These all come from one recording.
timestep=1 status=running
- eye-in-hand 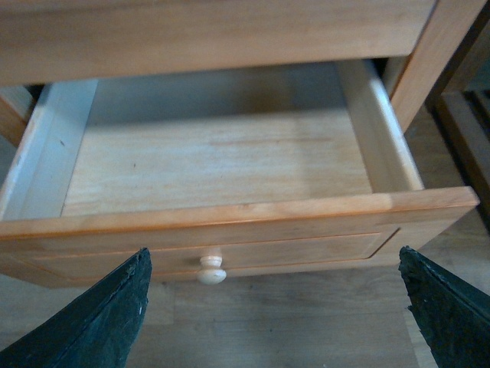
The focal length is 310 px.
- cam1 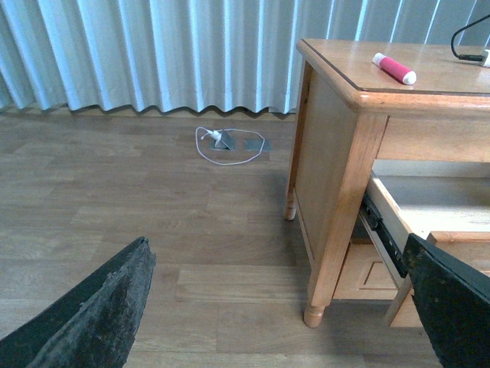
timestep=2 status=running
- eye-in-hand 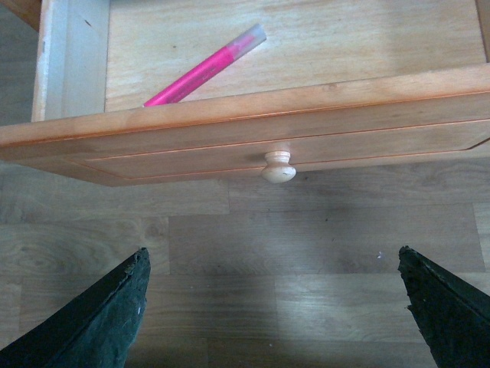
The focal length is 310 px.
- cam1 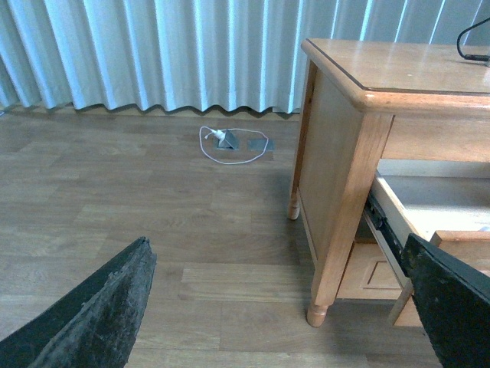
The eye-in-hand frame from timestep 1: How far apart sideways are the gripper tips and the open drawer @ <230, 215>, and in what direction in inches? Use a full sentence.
With respect to the gripper tips, the lateral displacement of the open drawer @ <230, 215> is 0.7 inches left.
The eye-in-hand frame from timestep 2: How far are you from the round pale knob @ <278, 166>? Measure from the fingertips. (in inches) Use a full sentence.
The gap from the gripper tips to the round pale knob @ <278, 166> is around 4.6 inches.
